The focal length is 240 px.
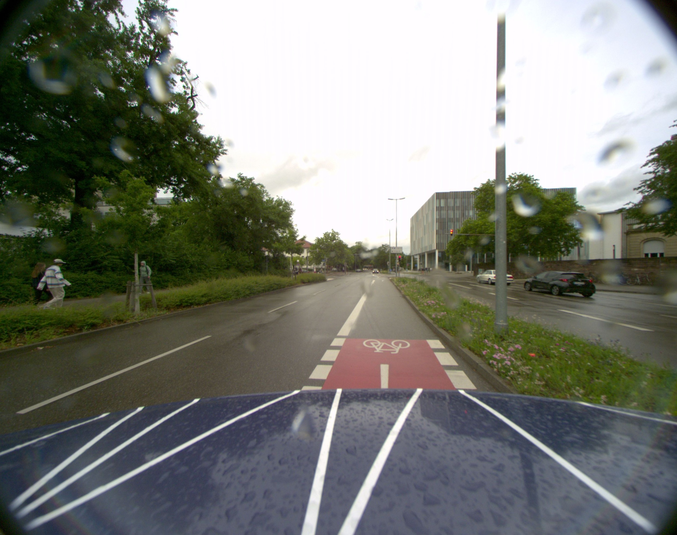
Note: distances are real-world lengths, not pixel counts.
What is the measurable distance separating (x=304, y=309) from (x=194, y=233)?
2253cm

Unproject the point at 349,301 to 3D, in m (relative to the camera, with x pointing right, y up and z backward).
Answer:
(0.46, -1.54, -11.59)

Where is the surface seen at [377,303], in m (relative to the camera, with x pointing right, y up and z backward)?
(1.70, -1.50, -10.82)

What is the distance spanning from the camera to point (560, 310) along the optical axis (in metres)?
9.23

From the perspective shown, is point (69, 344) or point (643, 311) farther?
point (643, 311)

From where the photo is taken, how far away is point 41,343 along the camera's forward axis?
524 centimetres

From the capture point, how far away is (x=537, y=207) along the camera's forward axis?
3128cm

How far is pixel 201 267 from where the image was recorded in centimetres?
1876

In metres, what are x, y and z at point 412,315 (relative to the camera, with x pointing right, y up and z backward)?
(2.39, -1.49, -7.86)

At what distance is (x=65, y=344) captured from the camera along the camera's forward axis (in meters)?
5.38

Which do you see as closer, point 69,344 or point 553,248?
point 69,344

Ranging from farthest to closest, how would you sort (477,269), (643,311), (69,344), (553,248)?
(477,269)
(553,248)
(643,311)
(69,344)

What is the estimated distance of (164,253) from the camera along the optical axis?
49.4 ft

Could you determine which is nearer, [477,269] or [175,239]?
[175,239]

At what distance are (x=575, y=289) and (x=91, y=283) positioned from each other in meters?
25.1

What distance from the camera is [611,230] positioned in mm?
49133

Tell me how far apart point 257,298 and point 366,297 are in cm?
618

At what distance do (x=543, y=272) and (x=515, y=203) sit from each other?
16.1 m

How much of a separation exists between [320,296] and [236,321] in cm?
663

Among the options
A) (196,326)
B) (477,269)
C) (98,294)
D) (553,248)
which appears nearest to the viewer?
(196,326)

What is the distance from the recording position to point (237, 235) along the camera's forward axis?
2409cm

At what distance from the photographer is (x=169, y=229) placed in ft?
27.7

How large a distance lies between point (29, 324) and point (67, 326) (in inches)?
24.4
